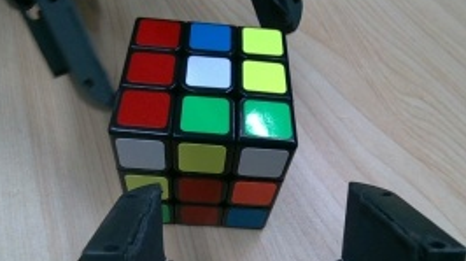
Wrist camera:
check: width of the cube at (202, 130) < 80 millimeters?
Yes.
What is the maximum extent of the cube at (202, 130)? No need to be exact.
Around 74 millimeters.
